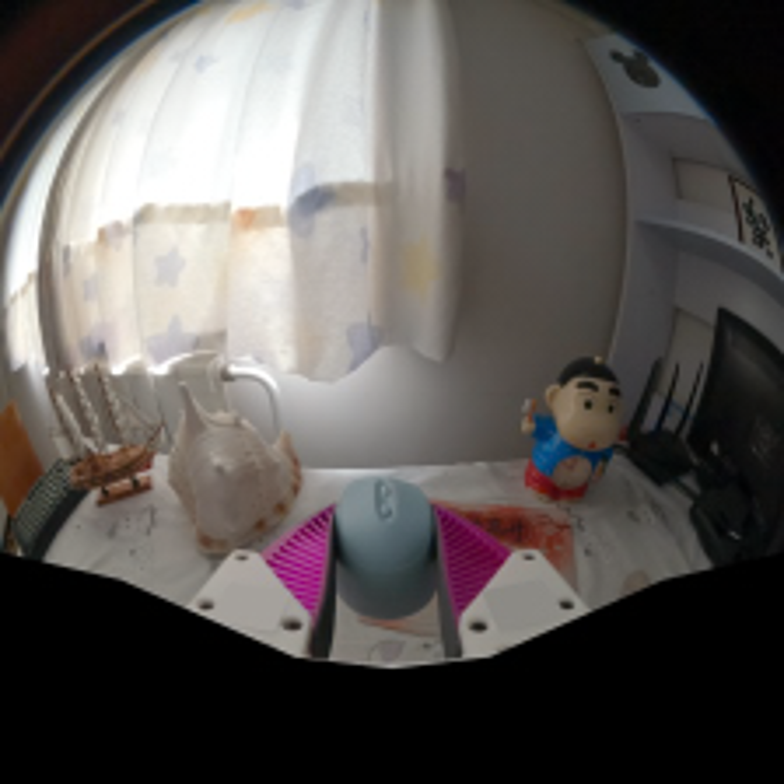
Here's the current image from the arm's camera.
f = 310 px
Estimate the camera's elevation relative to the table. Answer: 32.8 centimeters.
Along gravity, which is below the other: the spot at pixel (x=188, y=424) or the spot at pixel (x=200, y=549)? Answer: The spot at pixel (x=200, y=549).
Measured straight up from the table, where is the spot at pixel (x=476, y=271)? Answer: 28.7 centimeters.
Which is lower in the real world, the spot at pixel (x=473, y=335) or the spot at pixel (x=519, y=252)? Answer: The spot at pixel (x=473, y=335).
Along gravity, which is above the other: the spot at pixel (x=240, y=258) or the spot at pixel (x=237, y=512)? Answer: The spot at pixel (x=240, y=258).
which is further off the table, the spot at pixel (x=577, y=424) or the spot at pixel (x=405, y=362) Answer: The spot at pixel (x=577, y=424).
